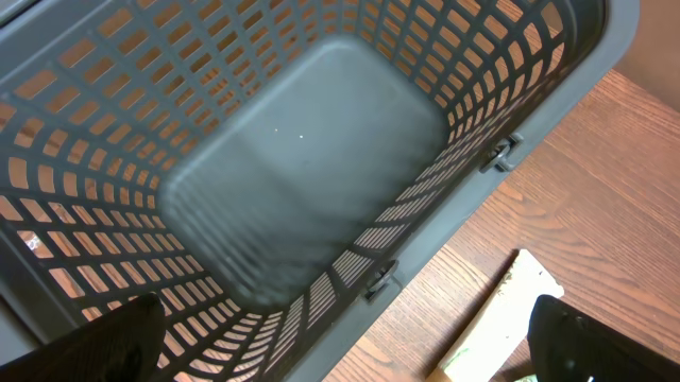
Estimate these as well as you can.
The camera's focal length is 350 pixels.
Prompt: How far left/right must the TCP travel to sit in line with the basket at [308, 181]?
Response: The lateral offset of the basket at [308, 181] from the gripper fingertips is 42 mm left.

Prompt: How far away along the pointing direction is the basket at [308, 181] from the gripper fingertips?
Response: The axial distance from the jaws to the basket at [308, 181] is 330 mm.

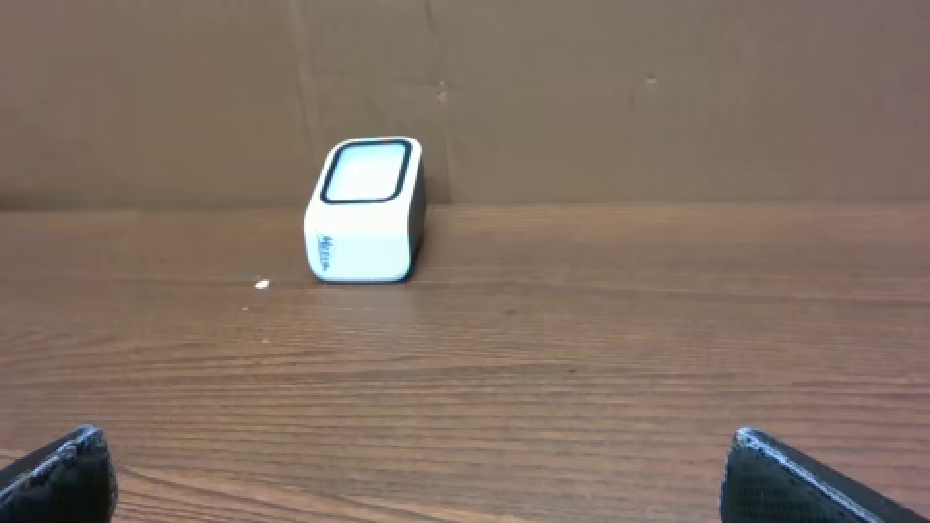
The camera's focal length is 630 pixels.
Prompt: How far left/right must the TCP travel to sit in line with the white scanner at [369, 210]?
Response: The lateral offset of the white scanner at [369, 210] from the gripper fingertips is 40 mm left.

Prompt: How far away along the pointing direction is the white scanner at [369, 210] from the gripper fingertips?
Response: The axial distance from the jaws to the white scanner at [369, 210] is 403 mm.

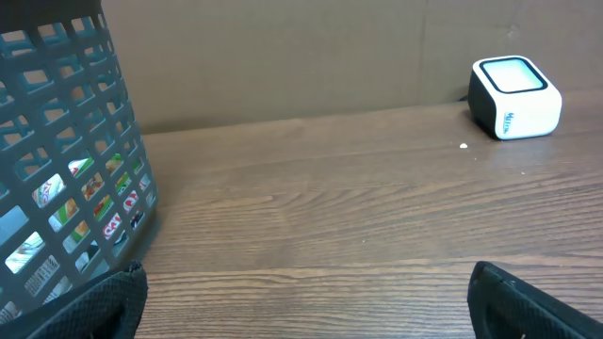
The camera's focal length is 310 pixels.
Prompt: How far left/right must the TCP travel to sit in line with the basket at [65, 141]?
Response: The lateral offset of the basket at [65, 141] from the gripper fingertips is 184 mm left.

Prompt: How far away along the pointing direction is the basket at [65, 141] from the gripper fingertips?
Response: The axial distance from the jaws to the basket at [65, 141] is 150 mm.

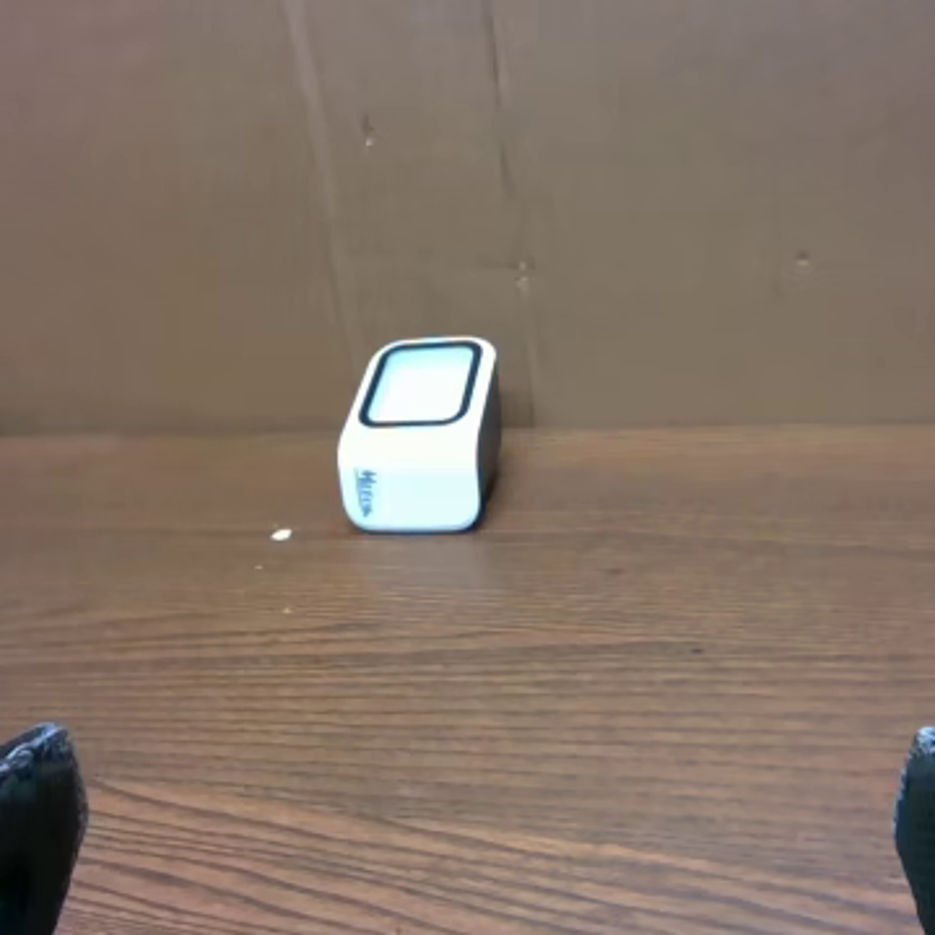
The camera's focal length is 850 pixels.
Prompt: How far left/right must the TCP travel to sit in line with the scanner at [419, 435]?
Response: The lateral offset of the scanner at [419, 435] from the gripper fingertips is 43 mm left.

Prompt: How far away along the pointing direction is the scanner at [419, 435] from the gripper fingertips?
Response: The axial distance from the jaws to the scanner at [419, 435] is 403 mm.

